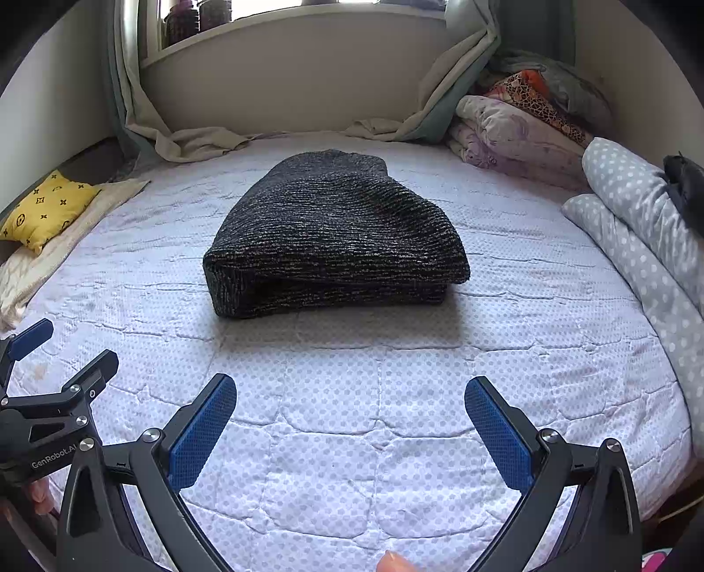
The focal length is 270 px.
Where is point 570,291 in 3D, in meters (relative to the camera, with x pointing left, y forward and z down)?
(-0.281, 0.260, -0.012)

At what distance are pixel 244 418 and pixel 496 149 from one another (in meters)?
0.704

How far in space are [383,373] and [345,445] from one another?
6.4 cm

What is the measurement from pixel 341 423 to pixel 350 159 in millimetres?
451

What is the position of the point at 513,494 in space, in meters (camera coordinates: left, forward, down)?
(-0.112, 0.123, 0.131)

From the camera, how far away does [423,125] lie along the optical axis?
67.7cm

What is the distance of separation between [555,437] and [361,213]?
271mm

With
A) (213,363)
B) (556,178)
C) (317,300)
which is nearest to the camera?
(213,363)

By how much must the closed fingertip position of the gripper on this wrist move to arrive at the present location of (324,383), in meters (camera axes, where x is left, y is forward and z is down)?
(0.019, 0.069, 0.026)

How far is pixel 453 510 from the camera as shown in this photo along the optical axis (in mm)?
124

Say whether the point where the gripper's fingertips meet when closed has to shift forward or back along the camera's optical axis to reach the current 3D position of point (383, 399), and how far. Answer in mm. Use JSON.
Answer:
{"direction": "forward", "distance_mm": 58}

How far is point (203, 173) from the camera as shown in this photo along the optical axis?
63.7cm

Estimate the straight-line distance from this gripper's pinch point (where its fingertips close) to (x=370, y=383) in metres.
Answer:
0.074

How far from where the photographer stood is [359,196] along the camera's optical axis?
11.84 inches

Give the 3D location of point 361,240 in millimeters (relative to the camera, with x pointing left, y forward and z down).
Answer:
(-12, 251, -56)

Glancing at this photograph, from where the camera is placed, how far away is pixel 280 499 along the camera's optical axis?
0.442 feet

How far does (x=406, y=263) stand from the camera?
240 mm

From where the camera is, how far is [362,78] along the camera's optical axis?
28.37 inches

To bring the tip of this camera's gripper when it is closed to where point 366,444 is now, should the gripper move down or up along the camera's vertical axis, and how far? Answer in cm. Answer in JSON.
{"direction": "down", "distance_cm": 5.9}

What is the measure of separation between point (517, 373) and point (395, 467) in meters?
0.127

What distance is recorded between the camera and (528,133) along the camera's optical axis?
444 mm

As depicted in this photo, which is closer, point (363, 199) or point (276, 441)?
point (276, 441)

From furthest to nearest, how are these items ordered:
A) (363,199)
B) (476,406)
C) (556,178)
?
(556,178) > (363,199) > (476,406)

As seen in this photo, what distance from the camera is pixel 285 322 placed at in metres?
0.240

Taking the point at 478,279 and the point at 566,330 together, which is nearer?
the point at 566,330

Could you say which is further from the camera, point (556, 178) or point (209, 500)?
point (556, 178)

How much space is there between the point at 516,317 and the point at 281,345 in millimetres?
226
